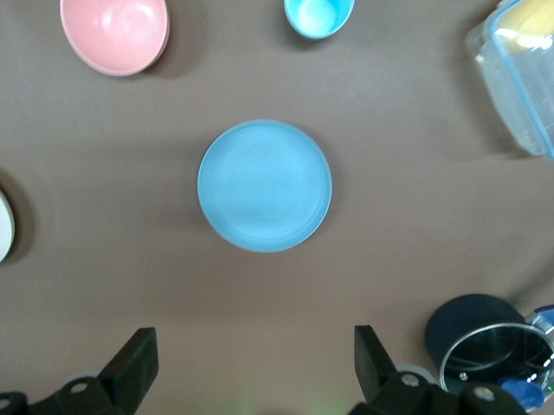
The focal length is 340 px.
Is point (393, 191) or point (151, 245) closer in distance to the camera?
point (393, 191)

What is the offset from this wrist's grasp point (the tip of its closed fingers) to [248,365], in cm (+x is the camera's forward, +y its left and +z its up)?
(46.0, 4.7, -23.3)

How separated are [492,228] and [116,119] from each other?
599 mm

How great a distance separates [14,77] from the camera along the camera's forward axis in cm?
49.6

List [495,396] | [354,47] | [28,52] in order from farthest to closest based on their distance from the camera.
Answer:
[28,52] > [354,47] > [495,396]

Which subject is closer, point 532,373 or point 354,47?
point 354,47

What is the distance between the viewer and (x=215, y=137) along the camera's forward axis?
19.80 inches

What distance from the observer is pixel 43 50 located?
0.483 m

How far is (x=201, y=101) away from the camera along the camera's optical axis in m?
0.488

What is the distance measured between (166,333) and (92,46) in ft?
1.578

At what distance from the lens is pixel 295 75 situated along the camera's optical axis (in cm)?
46.9

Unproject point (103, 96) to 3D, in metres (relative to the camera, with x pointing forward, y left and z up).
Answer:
(0.496, 0.262, 0.168)

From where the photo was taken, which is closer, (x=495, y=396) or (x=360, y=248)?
(x=495, y=396)

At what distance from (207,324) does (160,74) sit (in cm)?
42.3

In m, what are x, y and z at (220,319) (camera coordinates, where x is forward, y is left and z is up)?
(0.597, 0.105, -0.198)

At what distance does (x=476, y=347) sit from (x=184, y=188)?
1.772ft

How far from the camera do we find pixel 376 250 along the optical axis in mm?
538

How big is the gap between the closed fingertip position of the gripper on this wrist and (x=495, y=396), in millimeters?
101

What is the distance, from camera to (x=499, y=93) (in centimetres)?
41.1

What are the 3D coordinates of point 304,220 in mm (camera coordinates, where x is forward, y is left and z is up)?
(523, -39, -17)

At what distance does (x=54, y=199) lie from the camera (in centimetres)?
55.0

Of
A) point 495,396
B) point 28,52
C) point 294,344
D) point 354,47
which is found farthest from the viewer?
point 294,344

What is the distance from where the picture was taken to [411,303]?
0.561 meters

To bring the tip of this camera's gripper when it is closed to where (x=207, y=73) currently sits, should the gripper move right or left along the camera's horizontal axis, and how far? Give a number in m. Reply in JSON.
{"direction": "left", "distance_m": 0.092}

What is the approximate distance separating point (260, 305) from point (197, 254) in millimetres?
141

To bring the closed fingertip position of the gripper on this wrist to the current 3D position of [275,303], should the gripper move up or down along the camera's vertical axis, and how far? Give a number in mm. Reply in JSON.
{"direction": "down", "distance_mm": 105}

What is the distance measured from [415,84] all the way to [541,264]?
35.0cm
